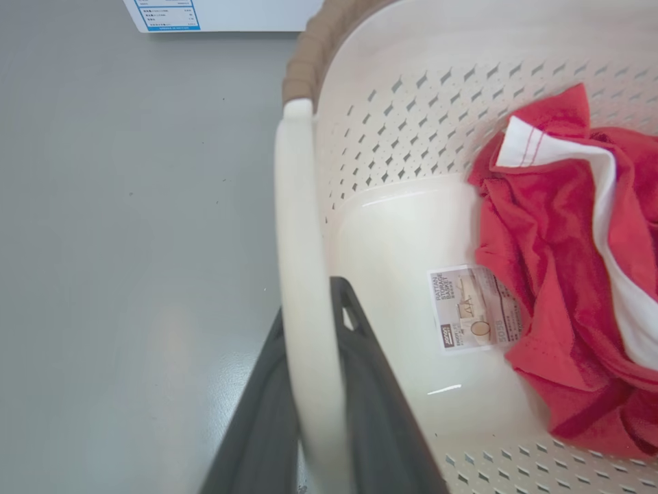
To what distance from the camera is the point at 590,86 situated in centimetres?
18.2

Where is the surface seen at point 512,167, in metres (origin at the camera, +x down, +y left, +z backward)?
(-0.047, -0.110, -0.205)

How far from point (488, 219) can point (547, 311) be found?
0.073 m

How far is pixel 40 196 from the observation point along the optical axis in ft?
0.754

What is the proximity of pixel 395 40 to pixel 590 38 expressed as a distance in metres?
0.098

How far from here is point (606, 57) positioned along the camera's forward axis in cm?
16.7

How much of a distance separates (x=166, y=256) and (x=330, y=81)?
0.164 m

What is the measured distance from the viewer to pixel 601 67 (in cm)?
17.2

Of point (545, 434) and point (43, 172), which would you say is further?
point (43, 172)

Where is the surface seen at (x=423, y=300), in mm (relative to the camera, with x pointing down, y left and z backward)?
(37, -65, -234)

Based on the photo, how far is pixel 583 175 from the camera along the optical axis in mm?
190

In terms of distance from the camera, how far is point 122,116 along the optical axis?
0.246 m

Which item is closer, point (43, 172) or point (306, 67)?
point (306, 67)

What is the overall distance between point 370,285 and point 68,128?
0.243 meters

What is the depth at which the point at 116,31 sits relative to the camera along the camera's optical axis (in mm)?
254

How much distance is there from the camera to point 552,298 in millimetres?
185

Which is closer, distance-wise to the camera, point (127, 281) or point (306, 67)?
point (306, 67)
